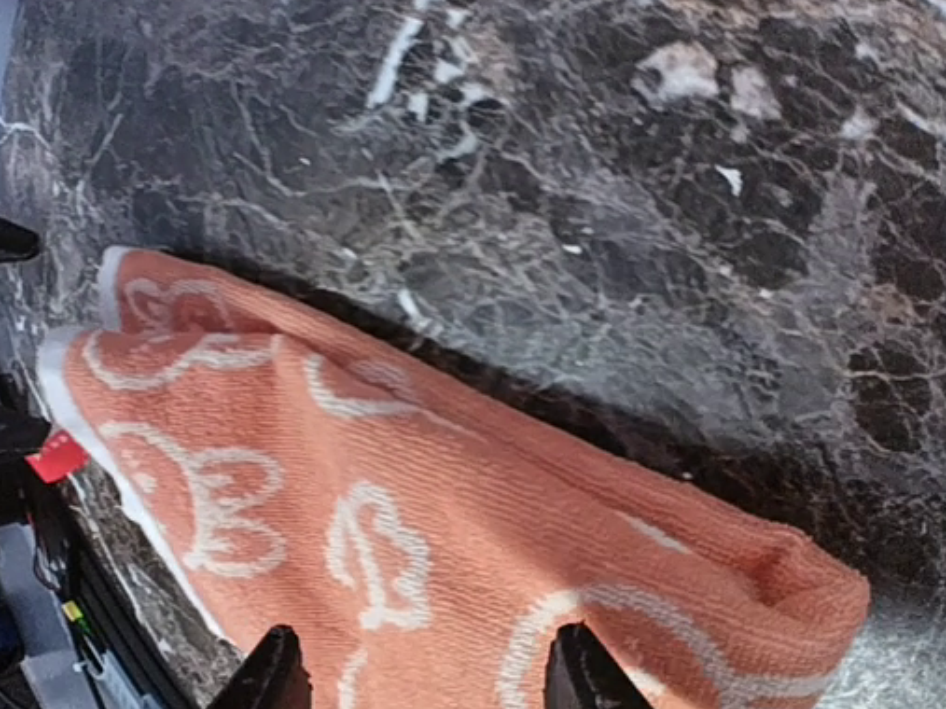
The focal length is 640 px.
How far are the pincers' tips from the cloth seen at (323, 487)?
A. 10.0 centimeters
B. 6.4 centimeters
B. 6.4 centimeters

